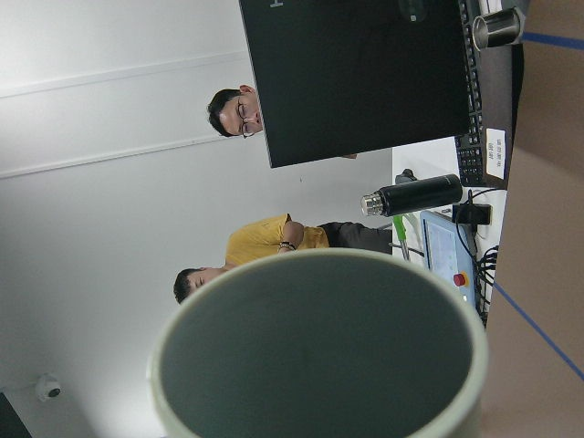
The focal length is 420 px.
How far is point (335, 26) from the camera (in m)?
0.591
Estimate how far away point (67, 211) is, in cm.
238.6
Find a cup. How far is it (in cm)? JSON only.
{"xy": [331, 342], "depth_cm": 14.0}
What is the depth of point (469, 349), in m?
0.101
